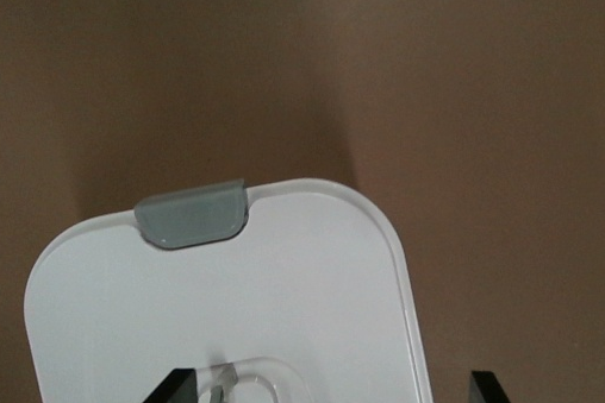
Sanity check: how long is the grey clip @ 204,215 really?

Probably 6.4cm.

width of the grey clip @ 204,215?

About 3.3cm.

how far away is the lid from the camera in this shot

The camera is 27.8cm from the lid.

